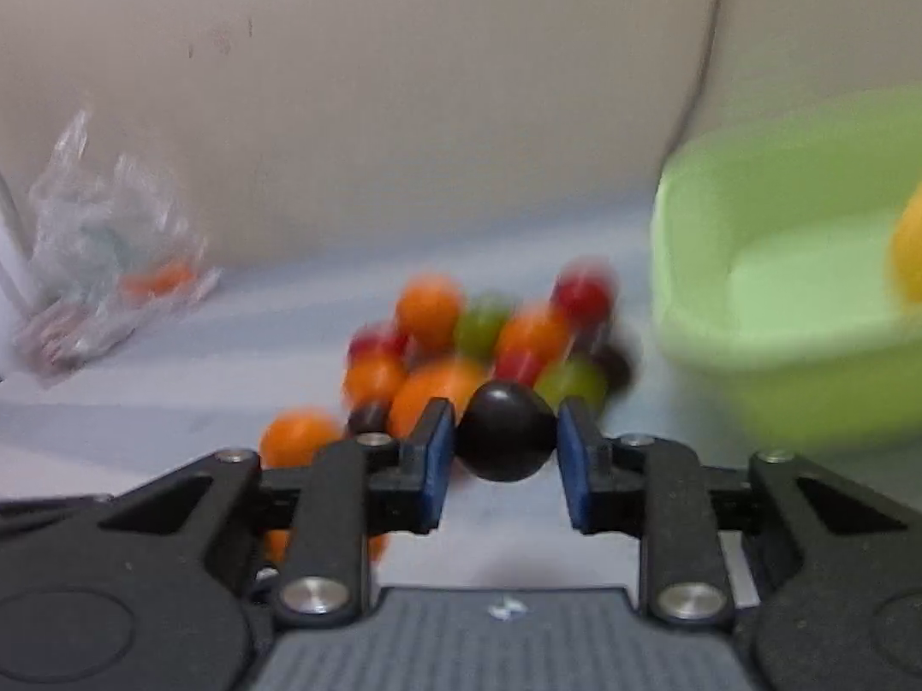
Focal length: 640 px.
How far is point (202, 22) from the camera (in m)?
0.447
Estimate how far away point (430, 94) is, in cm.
43.3
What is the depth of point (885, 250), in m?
0.217
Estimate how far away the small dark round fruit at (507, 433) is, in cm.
13.9
